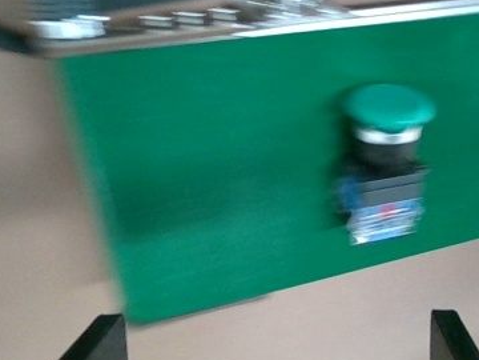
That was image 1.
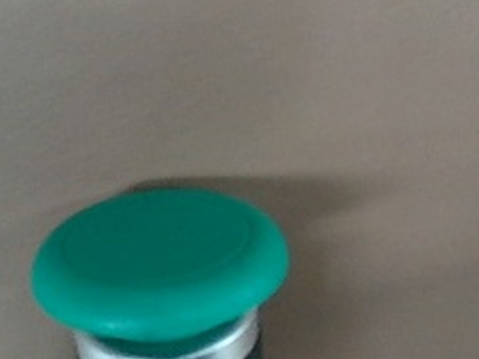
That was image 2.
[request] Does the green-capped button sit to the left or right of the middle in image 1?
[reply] right
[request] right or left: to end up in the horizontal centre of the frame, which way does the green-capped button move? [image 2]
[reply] right
